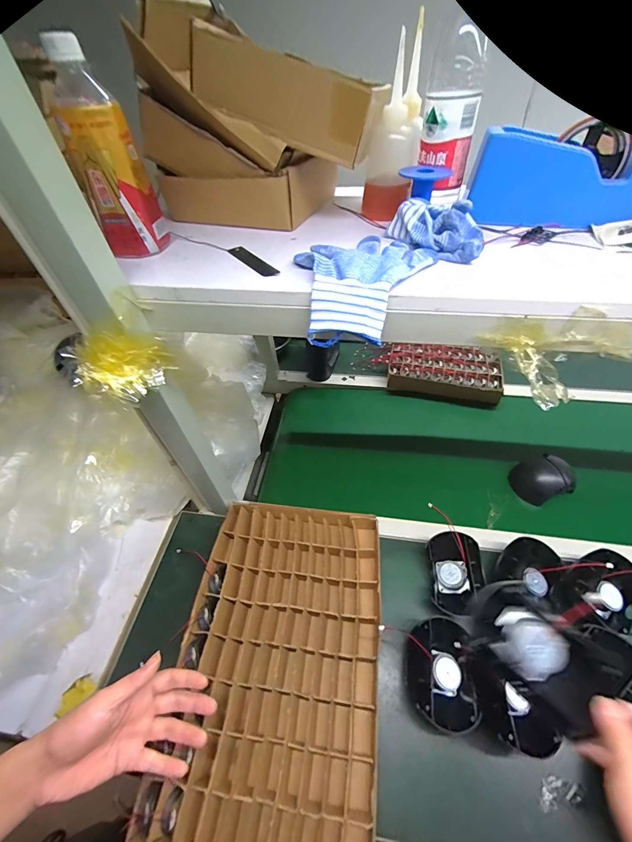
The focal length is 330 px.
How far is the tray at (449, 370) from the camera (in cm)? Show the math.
Opposite edges: (380, 360), (502, 370)
True size ≈ 36.0 cm
Size in pixels = sqrt((502 - 380)^2 + (370 - 360)^2) = 122 px
Depth = focal length * true size / size in pixels = 330 * 36.0 / 122 = 97.4 cm
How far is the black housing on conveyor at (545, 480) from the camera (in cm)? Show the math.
Opposite edges: (512, 490), (571, 467)
True size ≈ 13.9 cm
Size in pixels = sqrt((571 - 512)^2 + (490 - 467)^2) = 63 px
Depth = focal length * true size / size in pixels = 330 * 13.9 / 63 = 72.8 cm
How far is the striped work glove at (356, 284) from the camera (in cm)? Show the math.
Opposite edges: (293, 260), (437, 260)
True size ≈ 16.0 cm
Size in pixels = 437 - 293 = 144 px
Depth = focal length * true size / size in pixels = 330 * 16.0 / 144 = 36.7 cm
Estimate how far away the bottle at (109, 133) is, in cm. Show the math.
Opposite edges: (51, 30), (145, 257)
True size ≈ 26.6 cm
Size in pixels = sqrt((145 - 51)^2 + (257 - 30)^2) = 246 px
Depth = focal length * true size / size in pixels = 330 * 26.6 / 246 = 35.7 cm
